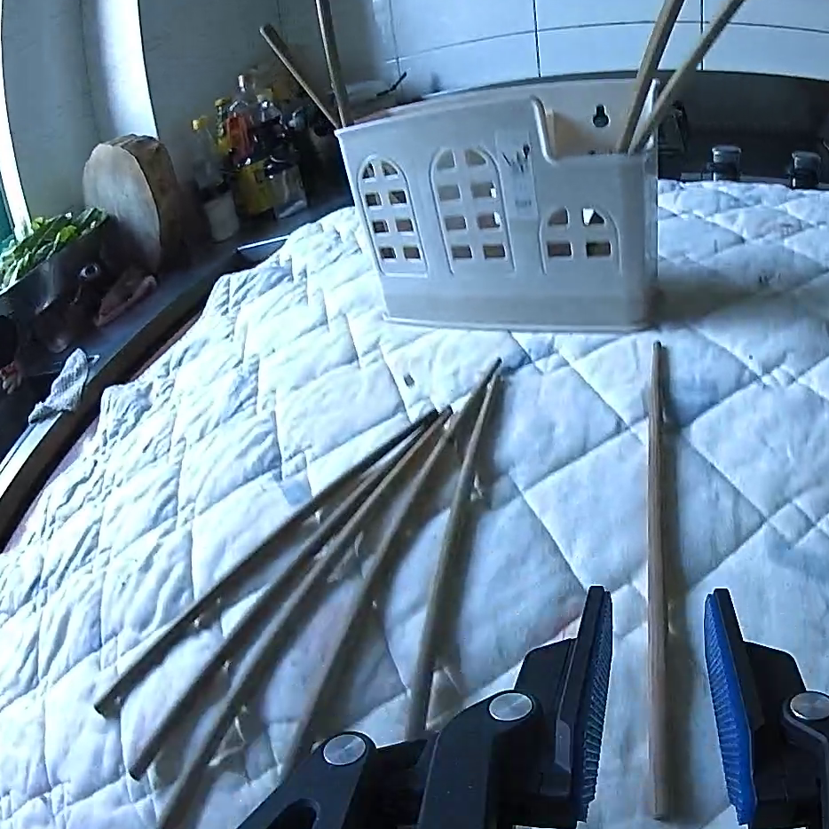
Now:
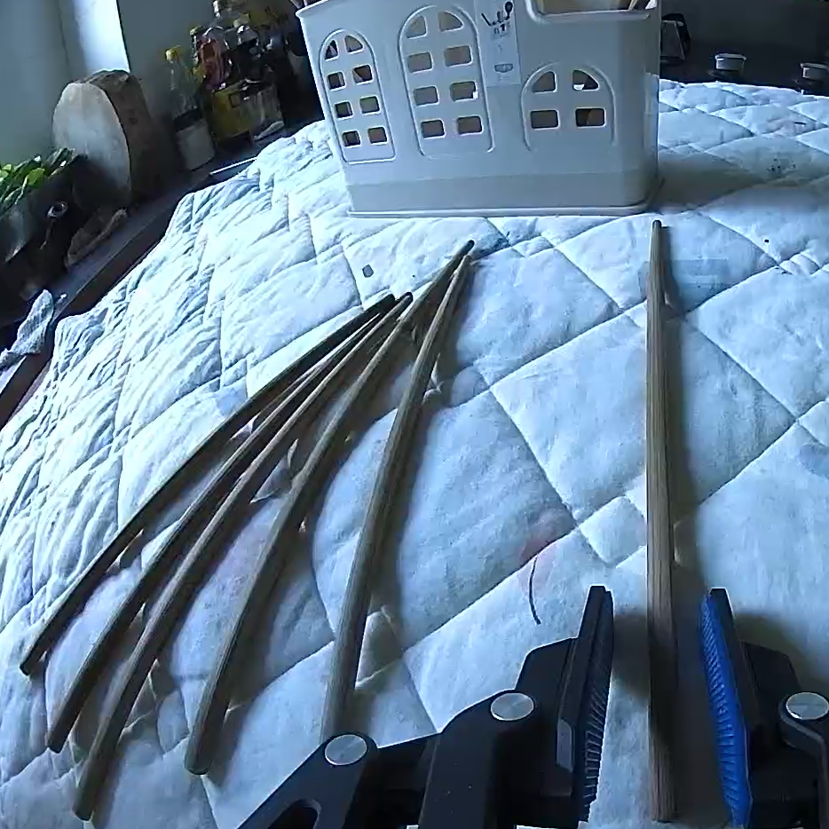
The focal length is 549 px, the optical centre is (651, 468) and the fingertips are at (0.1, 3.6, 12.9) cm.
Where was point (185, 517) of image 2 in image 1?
[266, 591]
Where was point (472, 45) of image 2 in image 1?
[495, 182]
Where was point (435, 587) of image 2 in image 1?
[487, 652]
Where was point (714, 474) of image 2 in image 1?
[701, 566]
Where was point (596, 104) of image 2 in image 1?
[604, 237]
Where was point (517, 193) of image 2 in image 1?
[537, 312]
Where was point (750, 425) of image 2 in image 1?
[729, 526]
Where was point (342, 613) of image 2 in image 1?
[414, 671]
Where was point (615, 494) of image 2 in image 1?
[624, 582]
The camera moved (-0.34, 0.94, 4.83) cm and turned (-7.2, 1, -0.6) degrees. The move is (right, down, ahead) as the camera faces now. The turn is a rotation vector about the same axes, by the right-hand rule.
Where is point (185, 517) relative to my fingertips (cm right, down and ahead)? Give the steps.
Match in image 1: (266, 591)
Lens distortion: too large to triangulate
Depth by eye ≈ 13.8 cm
Right of the camera ≈ -16.1 cm
Down from the camera ≈ 1.7 cm
Offset = (right, down, depth) - fingertips = (-16.1, 1.7, 13.8) - (0.1, 3.6, 12.9) = (-16.2, -1.9, 0.9) cm
Between the fingers? no
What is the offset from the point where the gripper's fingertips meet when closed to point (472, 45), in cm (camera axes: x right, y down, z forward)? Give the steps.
Match in image 1: (495, 182)
Lens distortion: too large to triangulate
Depth by eye ≈ 18.6 cm
Right of the camera ≈ -8.2 cm
Down from the camera ≈ -19.5 cm
Offset = (right, down, depth) - fingertips = (-8.2, -19.5, 18.6) - (0.1, 3.6, 12.9) = (-8.3, -23.1, 5.7) cm
Between the fingers? no
